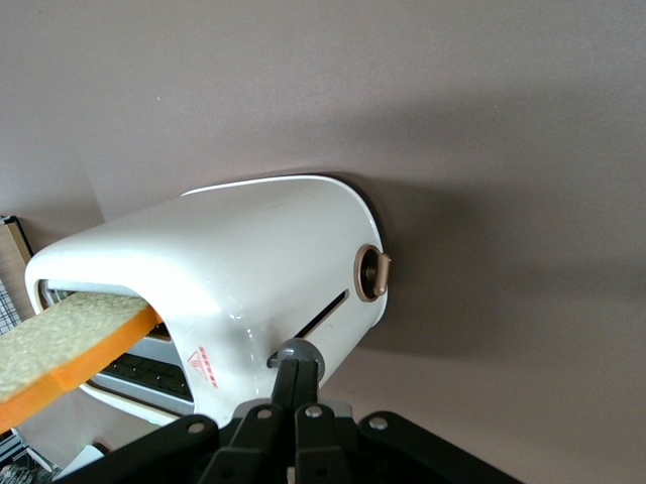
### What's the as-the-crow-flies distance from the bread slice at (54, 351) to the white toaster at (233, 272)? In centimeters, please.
10.9

